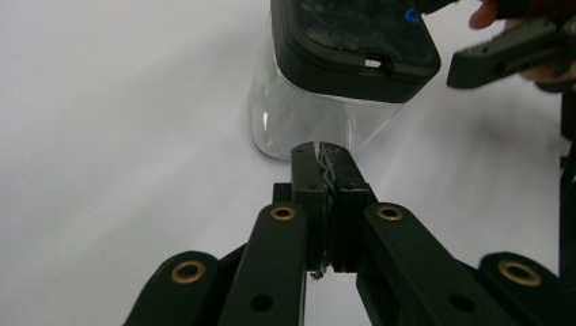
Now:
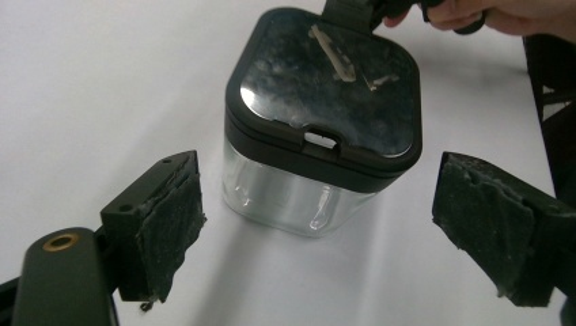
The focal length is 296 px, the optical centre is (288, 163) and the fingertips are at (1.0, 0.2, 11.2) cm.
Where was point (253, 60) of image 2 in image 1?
[298, 3]
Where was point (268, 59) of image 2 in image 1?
[308, 1]
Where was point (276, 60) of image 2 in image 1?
[314, 1]
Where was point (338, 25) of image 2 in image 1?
out of view
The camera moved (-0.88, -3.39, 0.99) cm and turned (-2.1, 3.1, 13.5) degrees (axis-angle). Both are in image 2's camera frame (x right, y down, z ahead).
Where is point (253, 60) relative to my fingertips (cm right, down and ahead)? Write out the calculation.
Match in image 1: (298, 3)
Lens distortion: small
Without the rotation = (298, 3) rotated by (2.1, -3.1, -13.5) degrees = (242, -8)
Shift in y = -8 − 60 = -68 px
Pixels from centre = -8 − 163 = -171 px
Depth = (focal length × move down − pixels from centre × move ahead) / shift = (296 × (-3.39) − (-171) × 0.99) / (-68) = (-1003.44 − (-169.29)) / (-68) = -834.15 / (-68) = 12.3 cm
Right of the camera = (x − centre x) × depth / focal length = (253 − 288) × 12.3 / 296 = -1.5 cm
Down from the camera = (y − centre y) × depth / focal length = (60 − 163) × 12.3 / 296 = -4.3 cm
From the fingertips = (right, down, depth) − fingertips = (-1.5, -4.3, 12.3) − (1.0, 0.2, 11.2) = (-2.5, -4.5, 1.1) cm
Would the fingertips close on that exact spot? no
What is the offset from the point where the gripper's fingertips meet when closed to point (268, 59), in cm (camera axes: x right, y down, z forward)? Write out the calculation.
Match in image 1: (308, 1)
Lens distortion: small
Without the rotation = (308, 1) rotated by (2.1, -3.1, -13.5) degrees = (252, -12)
Shift in y = -12 − 59 = -71 px
Pixels from centre = -12 − 163 = -175 px
Depth = (focal length × move down − pixels from centre × move ahead) / shift = (296 × (-3.39) − (-175) × 0.99) / (-71) = (-1003.44 − (-173.25)) / (-71) = -830.19 / (-71) = 11.7 cm
Right of the camera = (x − centre x) × depth / focal length = (268 − 288) × 11.7 / 296 = -0.8 cm
Down from the camera = (y − centre y) × depth / focal length = (59 − 163) × 11.7 / 296 = -4.1 cm
From the fingertips = (right, down, depth) − fingertips = (-0.8, -4.1, 11.7) − (1.0, 0.2, 11.2) = (-1.8, -4.3, 0.5) cm
Would the fingertips close on that exact spot? no
